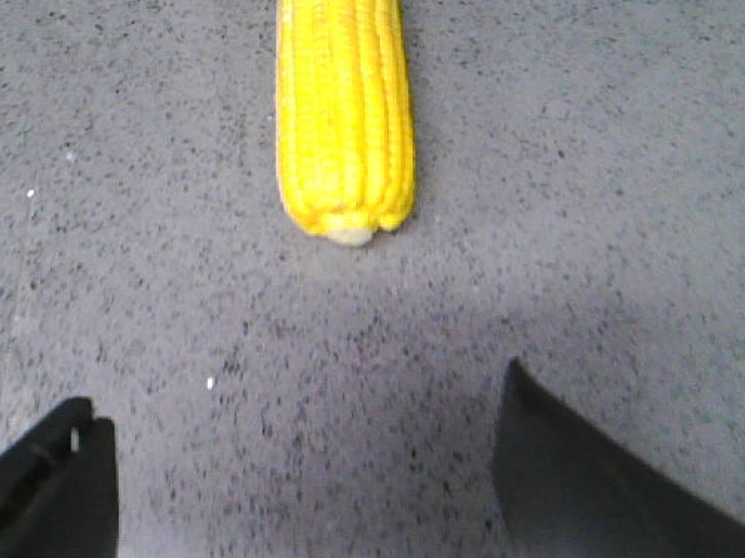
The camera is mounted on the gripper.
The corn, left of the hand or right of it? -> right
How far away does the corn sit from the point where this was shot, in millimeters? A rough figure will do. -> 263
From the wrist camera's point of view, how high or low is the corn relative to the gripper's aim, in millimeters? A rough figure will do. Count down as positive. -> -28
